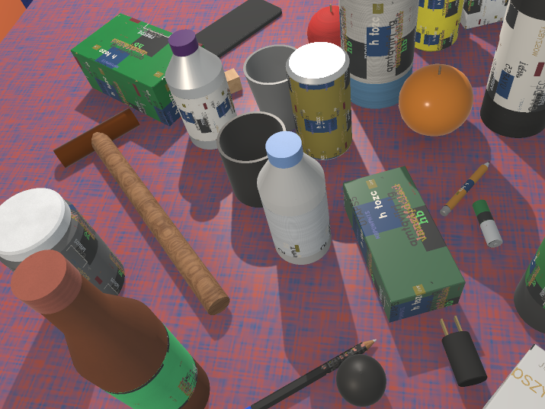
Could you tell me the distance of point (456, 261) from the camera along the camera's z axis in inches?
18.54

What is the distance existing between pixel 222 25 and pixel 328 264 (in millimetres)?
454

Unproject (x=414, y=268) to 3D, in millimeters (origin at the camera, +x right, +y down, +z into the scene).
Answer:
(126, 57, 424)

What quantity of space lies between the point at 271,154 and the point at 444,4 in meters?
0.362

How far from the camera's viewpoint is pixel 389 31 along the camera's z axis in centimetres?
52.3

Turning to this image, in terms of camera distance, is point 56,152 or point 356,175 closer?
point 356,175

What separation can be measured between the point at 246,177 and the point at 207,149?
130 mm

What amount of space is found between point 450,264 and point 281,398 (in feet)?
0.619

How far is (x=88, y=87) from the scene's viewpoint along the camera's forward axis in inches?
28.83

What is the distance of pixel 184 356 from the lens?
380mm

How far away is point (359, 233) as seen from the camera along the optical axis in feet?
1.566

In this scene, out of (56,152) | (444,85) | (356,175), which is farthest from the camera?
(56,152)

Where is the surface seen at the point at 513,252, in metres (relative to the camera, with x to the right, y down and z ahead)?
(0.237, 0.047, 0.467)

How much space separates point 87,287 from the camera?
275mm

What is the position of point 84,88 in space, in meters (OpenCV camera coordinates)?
(-0.280, -0.173, 0.731)

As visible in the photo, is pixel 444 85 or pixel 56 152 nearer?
pixel 444 85

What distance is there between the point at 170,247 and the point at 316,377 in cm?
20.0

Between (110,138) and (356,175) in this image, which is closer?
(356,175)

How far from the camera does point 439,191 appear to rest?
0.523m

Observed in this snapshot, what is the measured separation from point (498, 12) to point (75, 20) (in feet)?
2.247

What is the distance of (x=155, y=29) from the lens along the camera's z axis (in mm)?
675

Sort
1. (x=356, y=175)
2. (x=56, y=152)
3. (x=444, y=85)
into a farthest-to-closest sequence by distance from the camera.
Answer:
(x=56, y=152)
(x=356, y=175)
(x=444, y=85)

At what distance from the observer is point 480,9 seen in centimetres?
65.4
